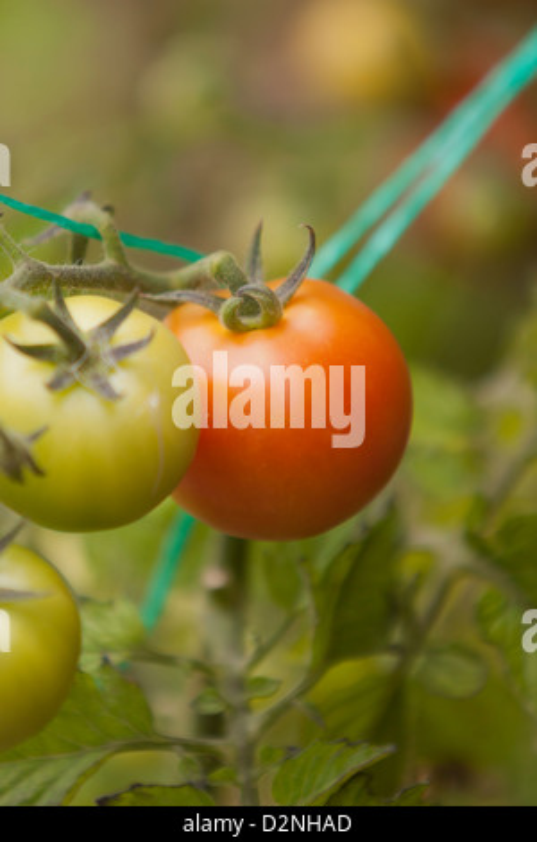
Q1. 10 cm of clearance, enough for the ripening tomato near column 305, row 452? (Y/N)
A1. Y

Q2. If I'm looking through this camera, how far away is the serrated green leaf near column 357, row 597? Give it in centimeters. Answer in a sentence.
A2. The serrated green leaf near column 357, row 597 sits about 48.8 cm away.

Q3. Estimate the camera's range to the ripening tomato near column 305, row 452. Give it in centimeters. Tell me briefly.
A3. 41.4 cm from the camera.

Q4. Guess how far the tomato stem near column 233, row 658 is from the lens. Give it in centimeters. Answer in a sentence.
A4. I'd say 50.7 cm.

